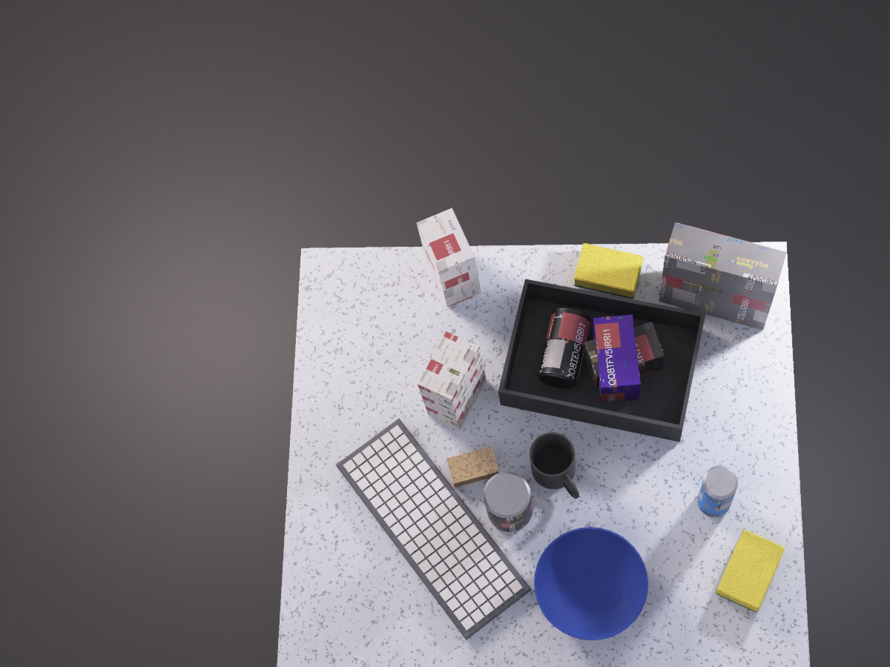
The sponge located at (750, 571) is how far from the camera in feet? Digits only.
7.8

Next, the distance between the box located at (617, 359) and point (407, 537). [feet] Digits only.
1.5

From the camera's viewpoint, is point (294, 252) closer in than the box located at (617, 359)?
No.

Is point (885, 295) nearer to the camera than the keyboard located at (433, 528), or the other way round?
keyboard located at (433, 528)

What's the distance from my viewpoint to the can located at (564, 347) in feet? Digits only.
8.2

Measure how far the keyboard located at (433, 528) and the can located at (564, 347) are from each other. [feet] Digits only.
1.2

